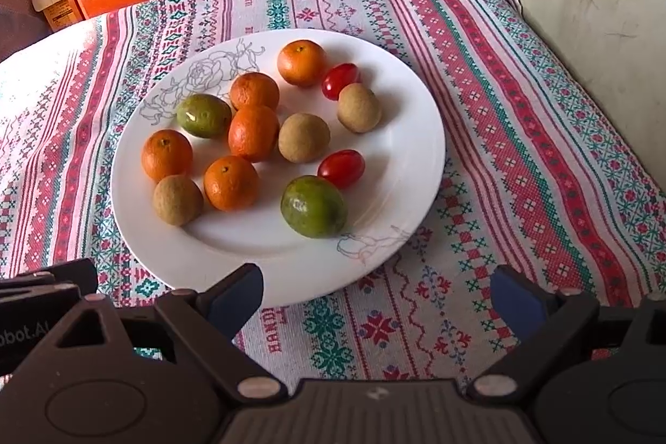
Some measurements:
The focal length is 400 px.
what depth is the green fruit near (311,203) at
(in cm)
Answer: 18.3 centimetres, roughly.
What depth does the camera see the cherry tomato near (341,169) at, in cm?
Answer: It's about 20.8 centimetres away.
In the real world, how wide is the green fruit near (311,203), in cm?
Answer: Probably around 3.3 centimetres.
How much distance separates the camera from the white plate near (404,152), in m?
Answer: Looks like 0.226 metres.
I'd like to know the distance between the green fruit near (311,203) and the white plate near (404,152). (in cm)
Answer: About 6.8 centimetres, straight-line.
